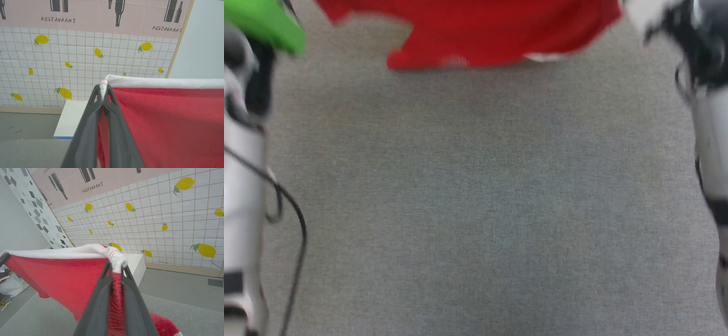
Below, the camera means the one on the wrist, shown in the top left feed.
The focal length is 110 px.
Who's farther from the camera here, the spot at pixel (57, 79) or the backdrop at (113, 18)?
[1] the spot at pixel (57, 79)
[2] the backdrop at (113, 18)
[1] the spot at pixel (57, 79)
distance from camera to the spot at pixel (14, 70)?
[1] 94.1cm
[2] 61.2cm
[2] 61.2cm
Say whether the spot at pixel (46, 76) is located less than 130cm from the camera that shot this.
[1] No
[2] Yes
[2] Yes
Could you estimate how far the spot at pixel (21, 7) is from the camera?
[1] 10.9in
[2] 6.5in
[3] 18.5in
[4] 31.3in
[3] 18.5in
